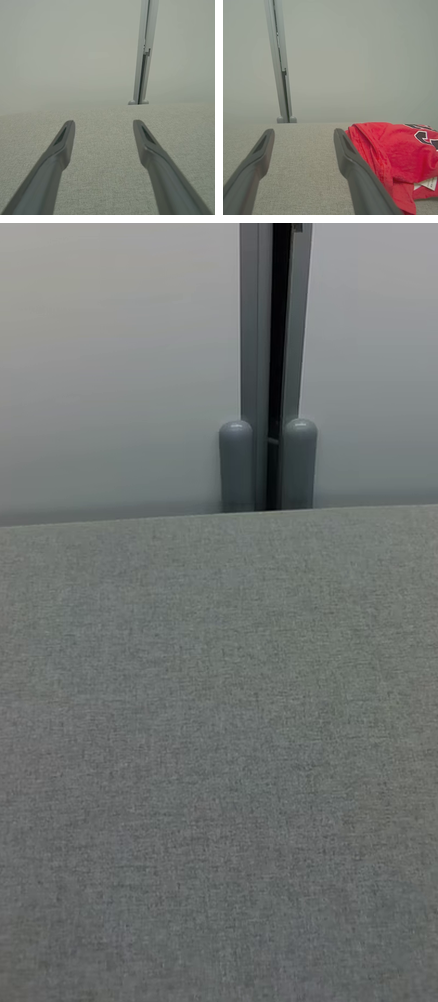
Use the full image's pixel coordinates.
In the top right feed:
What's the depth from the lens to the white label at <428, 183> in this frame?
about 26.7 centimeters
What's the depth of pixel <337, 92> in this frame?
about 79.4 centimeters
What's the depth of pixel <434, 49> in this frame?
about 76.5 centimeters
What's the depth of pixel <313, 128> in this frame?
about 46.6 centimeters
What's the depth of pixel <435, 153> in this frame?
about 29.2 centimeters
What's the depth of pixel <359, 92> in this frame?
about 80.8 centimeters
